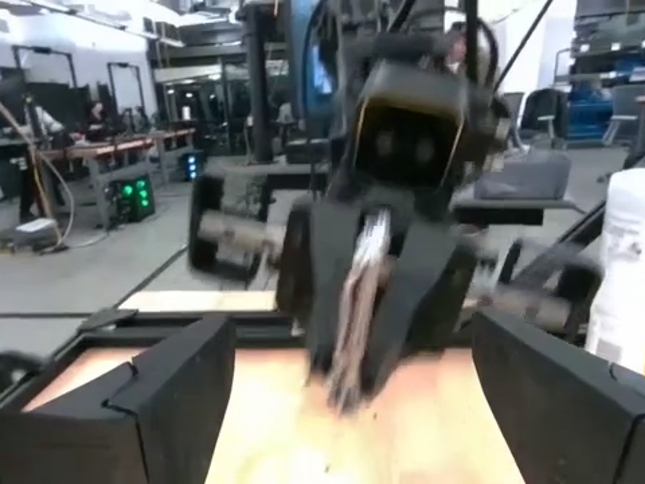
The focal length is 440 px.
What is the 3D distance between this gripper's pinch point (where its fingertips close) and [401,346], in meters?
0.040

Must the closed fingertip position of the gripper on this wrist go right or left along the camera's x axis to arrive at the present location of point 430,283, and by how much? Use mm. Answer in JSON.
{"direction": "right", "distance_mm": 32}

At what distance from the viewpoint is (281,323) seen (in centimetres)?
57.2

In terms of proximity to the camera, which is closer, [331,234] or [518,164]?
[331,234]

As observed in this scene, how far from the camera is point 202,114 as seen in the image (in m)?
5.495

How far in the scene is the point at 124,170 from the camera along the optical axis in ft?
15.110

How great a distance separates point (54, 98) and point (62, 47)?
1105mm

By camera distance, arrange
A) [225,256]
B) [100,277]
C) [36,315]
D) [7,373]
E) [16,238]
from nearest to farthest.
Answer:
[225,256] < [7,373] < [36,315] < [100,277] < [16,238]

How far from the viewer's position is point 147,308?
2.110 feet

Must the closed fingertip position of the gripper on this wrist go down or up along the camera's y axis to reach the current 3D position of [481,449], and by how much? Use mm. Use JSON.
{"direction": "down", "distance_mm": 158}

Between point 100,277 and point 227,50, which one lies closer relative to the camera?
point 100,277

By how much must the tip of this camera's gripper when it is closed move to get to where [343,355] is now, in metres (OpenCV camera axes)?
(-0.002, 0.014, 0.023)

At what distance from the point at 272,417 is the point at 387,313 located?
0.323 m

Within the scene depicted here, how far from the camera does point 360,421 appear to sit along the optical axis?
41.2 cm

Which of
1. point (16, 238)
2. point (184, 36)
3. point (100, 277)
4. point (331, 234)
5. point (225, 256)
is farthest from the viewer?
point (184, 36)

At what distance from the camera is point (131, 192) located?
14.544 feet

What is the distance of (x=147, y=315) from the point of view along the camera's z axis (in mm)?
608

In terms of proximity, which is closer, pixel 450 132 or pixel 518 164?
pixel 450 132

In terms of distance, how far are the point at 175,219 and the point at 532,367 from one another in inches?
187.38

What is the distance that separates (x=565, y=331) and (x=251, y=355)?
405 millimetres

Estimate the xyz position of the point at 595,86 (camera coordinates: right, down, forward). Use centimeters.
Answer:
(302.1, -171.5, 484.4)

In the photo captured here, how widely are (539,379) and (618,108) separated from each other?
228.32 inches

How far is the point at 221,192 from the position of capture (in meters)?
0.215

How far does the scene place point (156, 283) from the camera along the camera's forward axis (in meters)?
2.967

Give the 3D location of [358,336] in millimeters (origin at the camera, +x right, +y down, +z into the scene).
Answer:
(11, 30, 136)

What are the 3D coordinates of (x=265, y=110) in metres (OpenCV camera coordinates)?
(-0.148, -0.338, 1.125)

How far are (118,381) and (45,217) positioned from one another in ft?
15.568
